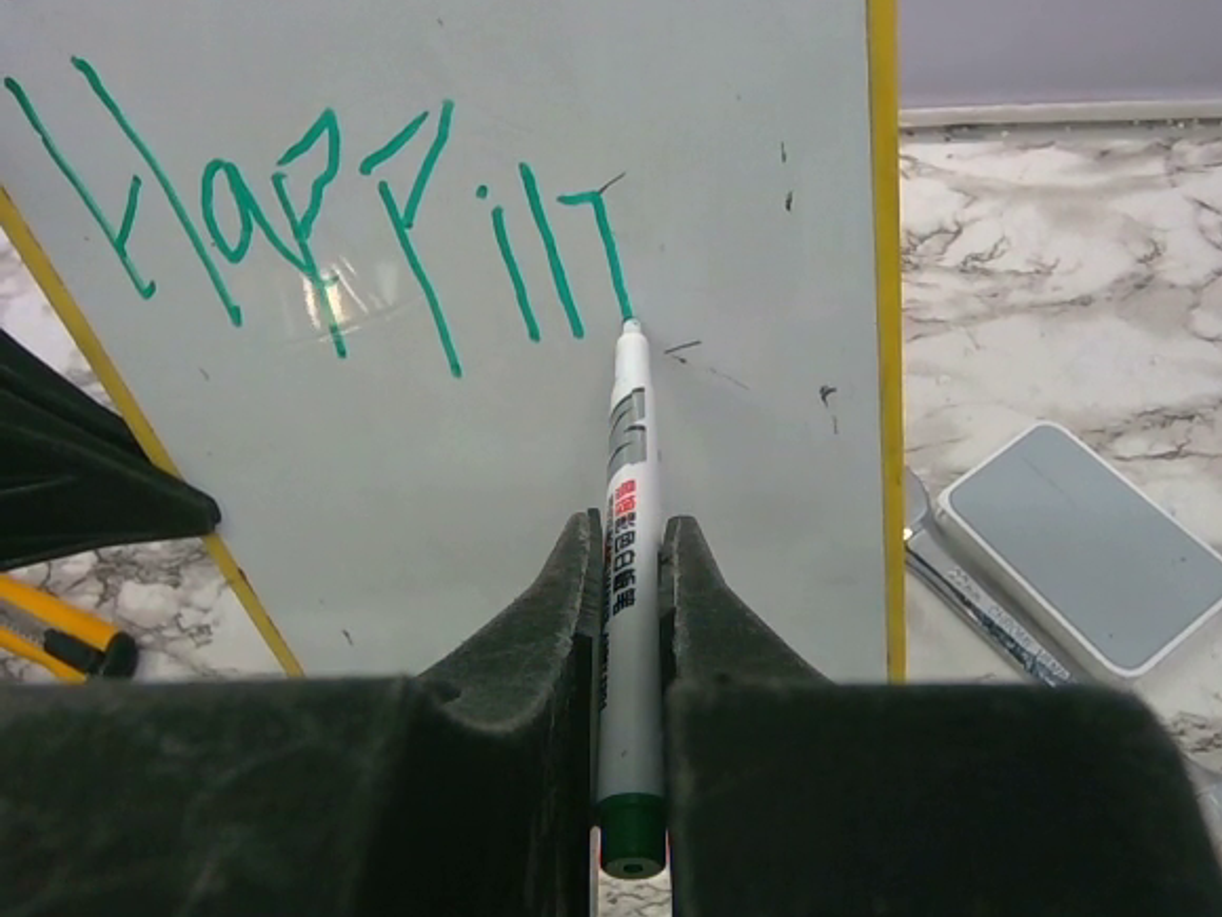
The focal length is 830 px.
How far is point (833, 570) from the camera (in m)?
0.24
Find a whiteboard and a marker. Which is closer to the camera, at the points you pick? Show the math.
Whiteboard: at (390, 159), depth: about 17.7 cm
Marker: at (628, 793), depth: about 9.0 cm
Depths: 9.0 < 17.7
Closer: marker
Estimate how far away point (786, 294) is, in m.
0.19
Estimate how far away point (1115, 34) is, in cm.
48.5
